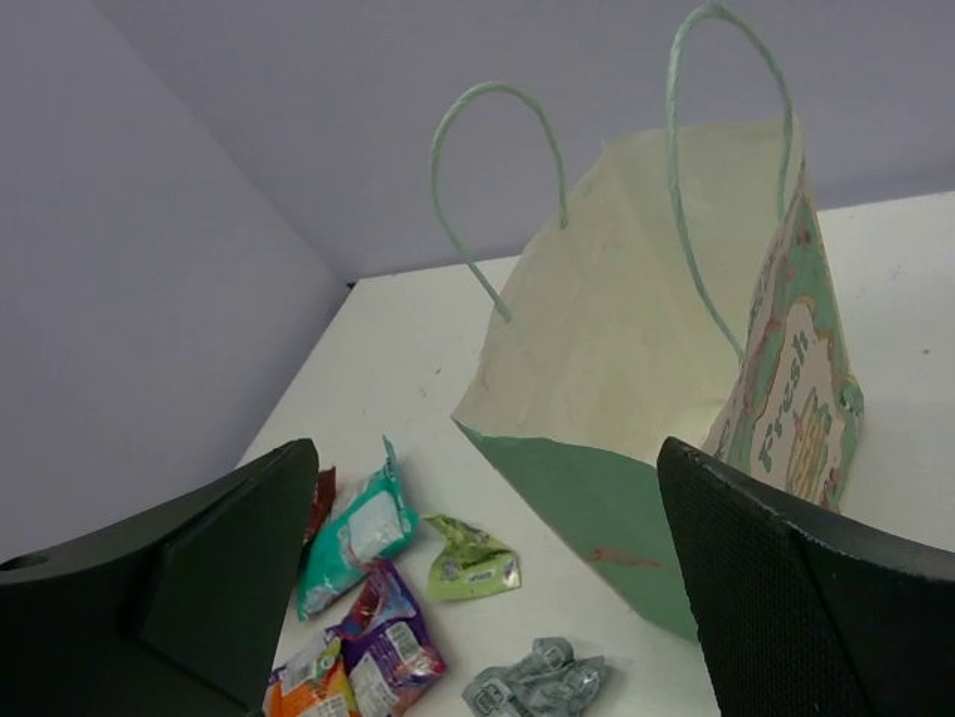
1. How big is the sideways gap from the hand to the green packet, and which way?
left: 0.01 metres
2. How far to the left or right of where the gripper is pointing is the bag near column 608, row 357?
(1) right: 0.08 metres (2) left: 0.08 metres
(1) right: 0.08 metres
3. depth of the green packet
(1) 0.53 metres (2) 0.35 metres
(1) 0.53 metres
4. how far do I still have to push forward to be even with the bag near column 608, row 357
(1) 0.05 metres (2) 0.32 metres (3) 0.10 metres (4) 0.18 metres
(4) 0.18 metres
